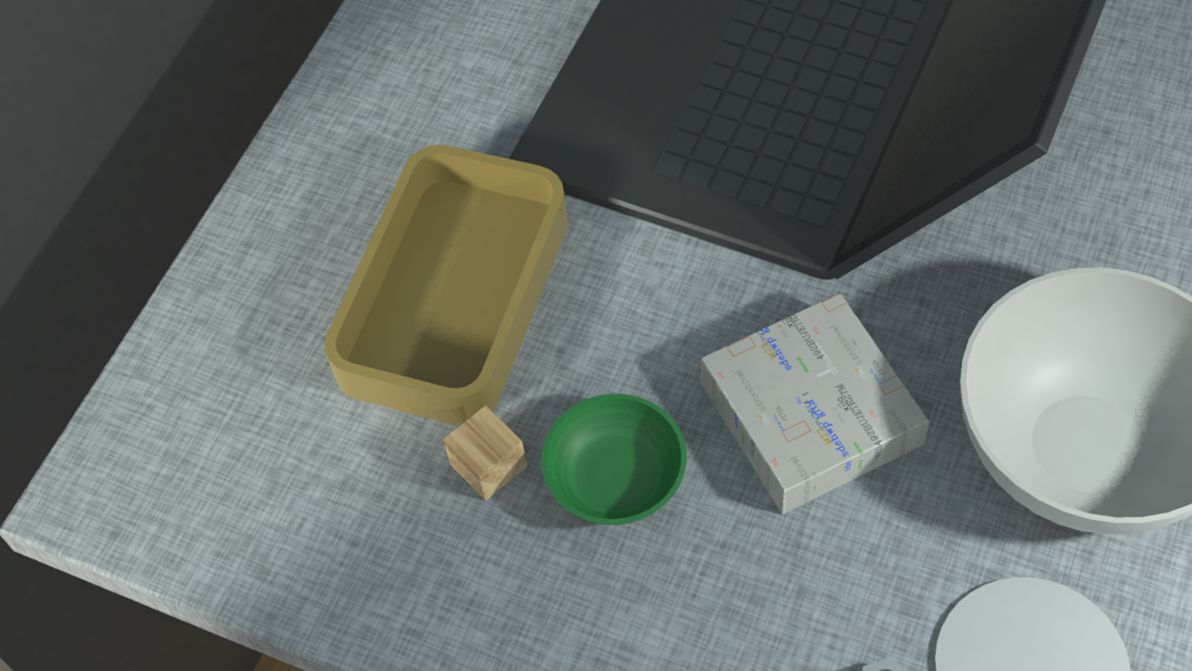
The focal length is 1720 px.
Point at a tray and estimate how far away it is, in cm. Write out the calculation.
Location: (448, 284)
Opposite edges: (396, 409), (496, 156)
Size in pixels = sqrt((496 - 396)^2 + (409 - 156)^2) = 272 px
True size: about 17.0 cm
Depth = focal length * true size / size in pixels = 1720 * 17.0 / 272 = 107.5 cm
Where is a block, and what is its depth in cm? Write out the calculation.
Location: (485, 452)
Opposite edges: (463, 424), (509, 480)
Size in pixels = sqrt((509 - 463)^2 + (480 - 424)^2) = 72 px
True size: about 4.1 cm
Depth = focal length * true size / size in pixels = 1720 * 4.1 / 72 = 97.9 cm
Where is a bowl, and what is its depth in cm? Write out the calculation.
Location: (614, 458)
Opposite edges: (565, 507), (662, 409)
Size in pixels = sqrt((662 - 565)^2 + (507 - 409)^2) = 138 px
True size: about 7.7 cm
Depth = focal length * true size / size in pixels = 1720 * 7.7 / 138 = 96.0 cm
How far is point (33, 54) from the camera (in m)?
1.064
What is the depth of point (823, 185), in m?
1.039
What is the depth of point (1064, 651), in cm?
88.8
